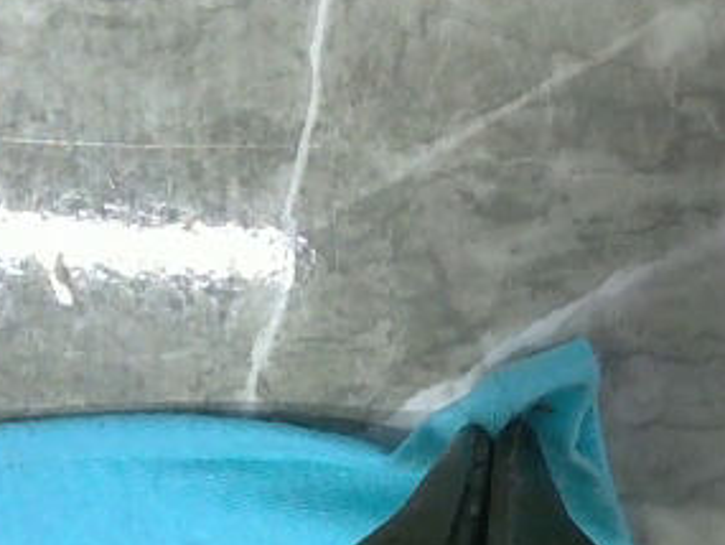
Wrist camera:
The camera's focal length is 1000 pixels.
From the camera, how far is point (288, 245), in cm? 14.1 centimetres.
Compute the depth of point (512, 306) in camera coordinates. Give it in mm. 139 millimetres.
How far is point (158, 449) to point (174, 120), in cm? 5.0 centimetres.
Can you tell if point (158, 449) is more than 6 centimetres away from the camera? Yes.
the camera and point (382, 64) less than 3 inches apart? No.
